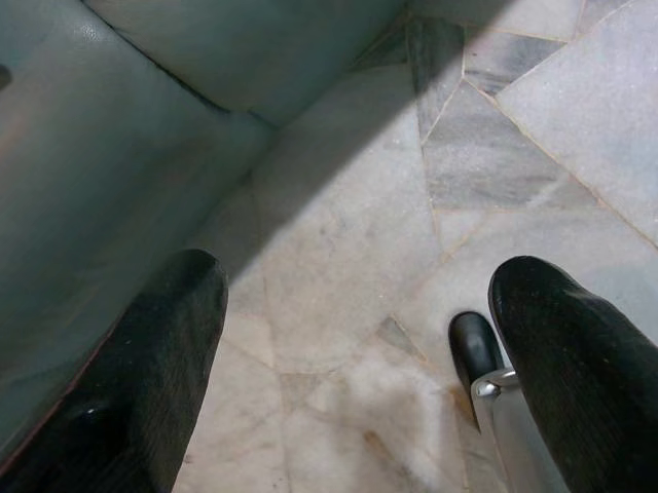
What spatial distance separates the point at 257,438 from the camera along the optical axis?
0.727 meters

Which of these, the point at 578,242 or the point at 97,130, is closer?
the point at 97,130

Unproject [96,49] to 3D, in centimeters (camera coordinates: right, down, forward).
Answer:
(-17.5, -14.8, 31.6)

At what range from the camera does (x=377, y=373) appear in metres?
0.672

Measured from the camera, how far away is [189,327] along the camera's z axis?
0.260ft

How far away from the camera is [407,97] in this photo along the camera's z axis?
0.665 meters

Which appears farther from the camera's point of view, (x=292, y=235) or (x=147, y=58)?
(x=292, y=235)

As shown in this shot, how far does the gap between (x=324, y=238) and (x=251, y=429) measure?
0.356 m

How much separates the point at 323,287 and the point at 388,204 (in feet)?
0.558

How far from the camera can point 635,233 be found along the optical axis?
0.591 m

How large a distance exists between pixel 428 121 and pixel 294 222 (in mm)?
268

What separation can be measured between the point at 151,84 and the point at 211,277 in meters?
0.306

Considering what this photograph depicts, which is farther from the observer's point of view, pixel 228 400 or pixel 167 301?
pixel 228 400

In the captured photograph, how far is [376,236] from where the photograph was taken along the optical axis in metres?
0.675

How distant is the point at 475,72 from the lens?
64.1 centimetres

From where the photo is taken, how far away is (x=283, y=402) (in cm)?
71.4

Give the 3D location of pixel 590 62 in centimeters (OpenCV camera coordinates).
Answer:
(37.8, -26.6, 60.5)

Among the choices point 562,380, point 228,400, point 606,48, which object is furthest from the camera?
point 228,400

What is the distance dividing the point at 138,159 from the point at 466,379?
0.514 meters

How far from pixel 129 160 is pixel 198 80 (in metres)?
0.092

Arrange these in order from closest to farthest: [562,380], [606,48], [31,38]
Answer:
[562,380], [31,38], [606,48]

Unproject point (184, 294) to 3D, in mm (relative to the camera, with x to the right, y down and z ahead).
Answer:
(-28, 9, 81)

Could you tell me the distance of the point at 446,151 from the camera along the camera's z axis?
0.651 meters
